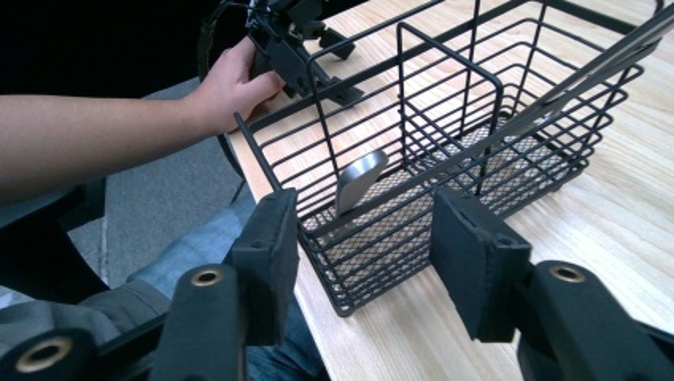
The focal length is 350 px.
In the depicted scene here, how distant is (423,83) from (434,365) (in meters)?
0.282

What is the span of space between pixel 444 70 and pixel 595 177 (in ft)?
0.613

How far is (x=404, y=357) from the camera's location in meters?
0.221

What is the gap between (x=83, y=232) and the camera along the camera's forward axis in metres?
1.252

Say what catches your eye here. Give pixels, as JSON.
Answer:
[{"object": "basket", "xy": [444, 135]}]

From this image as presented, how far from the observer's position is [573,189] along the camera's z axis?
0.269 m

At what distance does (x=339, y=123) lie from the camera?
1.192 feet

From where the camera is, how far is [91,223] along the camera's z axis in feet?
4.173

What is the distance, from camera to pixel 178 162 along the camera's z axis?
1.375 metres

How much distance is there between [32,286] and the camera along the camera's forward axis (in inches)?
16.64

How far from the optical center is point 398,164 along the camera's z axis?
1.009ft

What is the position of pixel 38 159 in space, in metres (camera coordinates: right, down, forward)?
(-0.265, -0.027, 0.306)

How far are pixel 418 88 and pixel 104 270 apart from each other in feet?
3.977

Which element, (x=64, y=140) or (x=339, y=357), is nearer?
(x=339, y=357)

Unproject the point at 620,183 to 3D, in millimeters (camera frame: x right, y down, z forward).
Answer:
(220, -5, 265)

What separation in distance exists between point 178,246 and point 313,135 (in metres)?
0.197

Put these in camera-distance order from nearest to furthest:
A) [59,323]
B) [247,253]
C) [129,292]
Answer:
[247,253] < [59,323] < [129,292]

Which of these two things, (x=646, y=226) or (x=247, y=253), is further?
(x=646, y=226)
